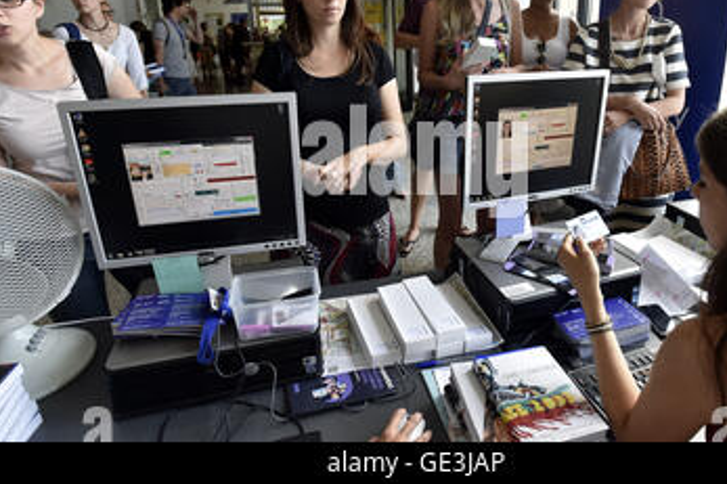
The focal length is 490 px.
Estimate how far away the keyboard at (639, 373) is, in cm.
97.1
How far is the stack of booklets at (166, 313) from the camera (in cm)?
91.7
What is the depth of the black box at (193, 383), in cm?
89.0
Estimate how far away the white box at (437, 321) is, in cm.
105.7
